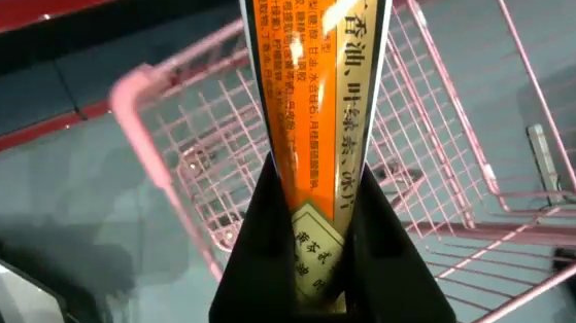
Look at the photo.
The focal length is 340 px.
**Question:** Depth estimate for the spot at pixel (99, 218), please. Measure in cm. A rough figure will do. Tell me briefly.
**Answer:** Close to 84 cm.

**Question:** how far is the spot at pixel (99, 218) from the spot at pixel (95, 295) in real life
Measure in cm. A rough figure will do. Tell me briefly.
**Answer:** Looks like 20 cm.

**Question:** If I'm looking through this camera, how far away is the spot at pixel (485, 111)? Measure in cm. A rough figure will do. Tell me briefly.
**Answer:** Roughly 115 cm.

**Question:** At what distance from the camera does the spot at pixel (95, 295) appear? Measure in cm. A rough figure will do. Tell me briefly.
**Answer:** Depth: 85 cm.

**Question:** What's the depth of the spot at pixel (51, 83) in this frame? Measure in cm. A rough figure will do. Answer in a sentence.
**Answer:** The camera is 76 cm from the spot at pixel (51, 83).

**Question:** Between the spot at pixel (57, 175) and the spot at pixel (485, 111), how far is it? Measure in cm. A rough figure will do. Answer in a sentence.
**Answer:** It comes to 128 cm.

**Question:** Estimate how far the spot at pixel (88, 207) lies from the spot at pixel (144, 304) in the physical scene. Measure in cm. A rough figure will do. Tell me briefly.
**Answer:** Roughly 29 cm in a straight line.

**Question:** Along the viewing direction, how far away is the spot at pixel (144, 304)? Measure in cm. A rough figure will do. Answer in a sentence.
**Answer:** The spot at pixel (144, 304) sits about 88 cm away.

